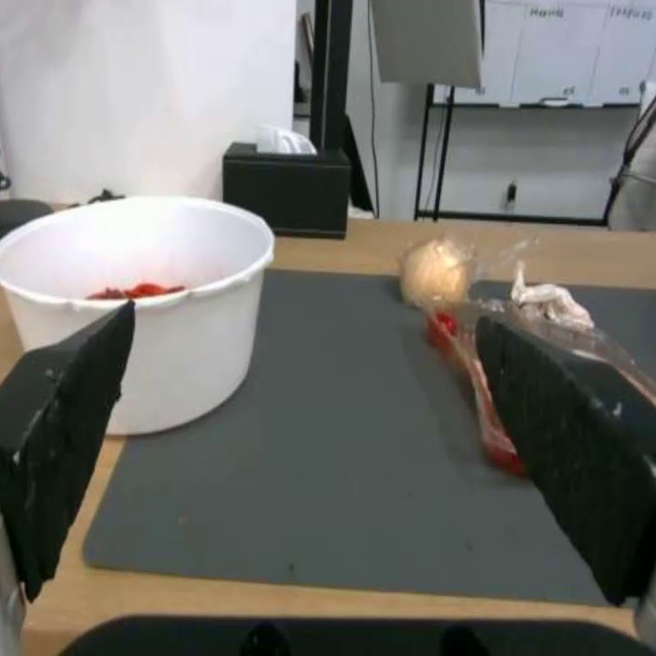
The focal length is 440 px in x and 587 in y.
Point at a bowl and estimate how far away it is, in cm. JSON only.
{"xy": [210, 247], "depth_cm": 45.9}
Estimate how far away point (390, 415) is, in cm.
36.6
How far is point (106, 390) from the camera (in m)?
0.110
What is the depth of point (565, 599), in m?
0.244
